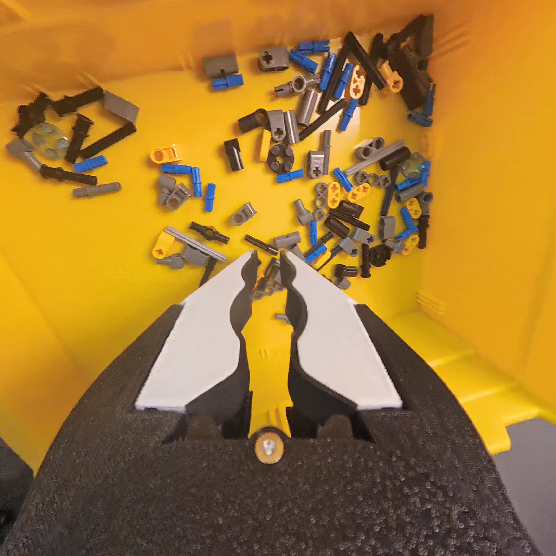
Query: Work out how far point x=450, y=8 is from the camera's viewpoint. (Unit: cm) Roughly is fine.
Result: Depth: 13 cm.
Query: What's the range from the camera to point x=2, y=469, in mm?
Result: The depth is 1060 mm.
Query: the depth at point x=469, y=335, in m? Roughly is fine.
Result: Roughly 0.17 m.
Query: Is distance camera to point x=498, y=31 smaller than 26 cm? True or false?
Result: true
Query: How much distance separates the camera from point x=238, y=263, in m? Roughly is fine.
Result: Close to 0.12 m.
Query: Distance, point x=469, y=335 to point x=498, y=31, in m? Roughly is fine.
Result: 0.16 m
